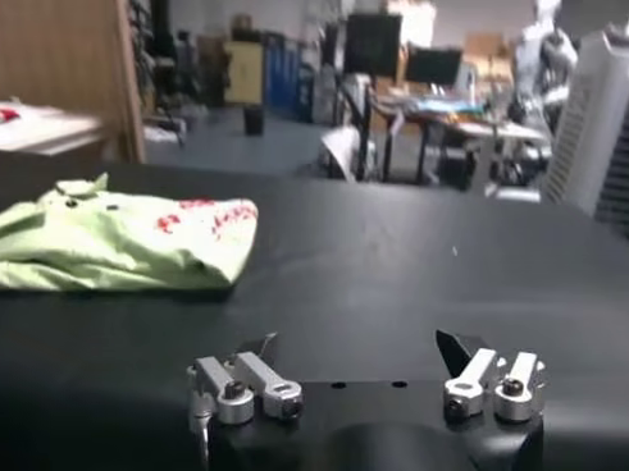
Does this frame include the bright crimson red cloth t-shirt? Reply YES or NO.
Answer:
NO
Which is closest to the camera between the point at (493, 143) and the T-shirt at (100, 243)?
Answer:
the T-shirt at (100, 243)
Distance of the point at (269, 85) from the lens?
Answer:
7.44 metres
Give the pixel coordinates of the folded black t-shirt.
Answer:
not in view
